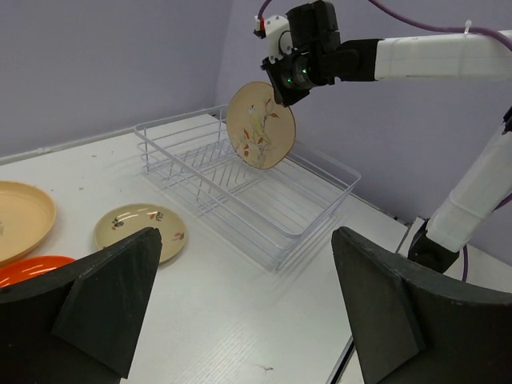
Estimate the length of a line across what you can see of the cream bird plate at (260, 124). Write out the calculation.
Real size ≈ 19.7 cm
Opposite edges: (234, 95), (285, 157)
Size in the image = sqrt((285 - 234)^2 + (157 - 95)^2) = 80 px
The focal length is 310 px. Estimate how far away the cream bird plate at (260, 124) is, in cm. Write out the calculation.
Depth = focal length * real size / size in the image = 310 * 19.7 / 80 = 76.3 cm
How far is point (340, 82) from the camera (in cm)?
80.6
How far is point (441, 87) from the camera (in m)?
0.679
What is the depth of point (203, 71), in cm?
96.8
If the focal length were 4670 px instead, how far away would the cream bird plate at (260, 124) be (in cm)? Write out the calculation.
Depth = focal length * real size / size in the image = 4670 * 19.7 / 80 = 1150.0 cm
